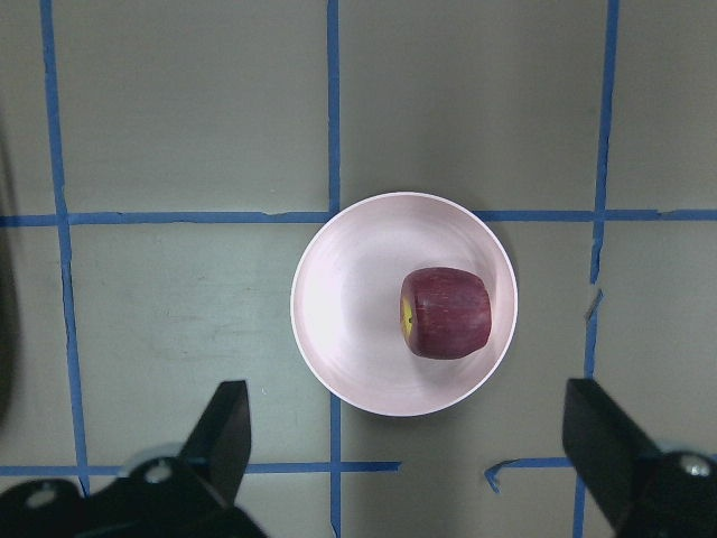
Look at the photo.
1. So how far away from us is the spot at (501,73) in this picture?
Around 450 mm
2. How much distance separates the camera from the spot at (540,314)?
Around 480 mm
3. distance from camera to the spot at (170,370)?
Around 477 mm
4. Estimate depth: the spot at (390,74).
Around 447 mm
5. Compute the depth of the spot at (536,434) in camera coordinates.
Around 495 mm
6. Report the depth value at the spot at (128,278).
Around 464 mm
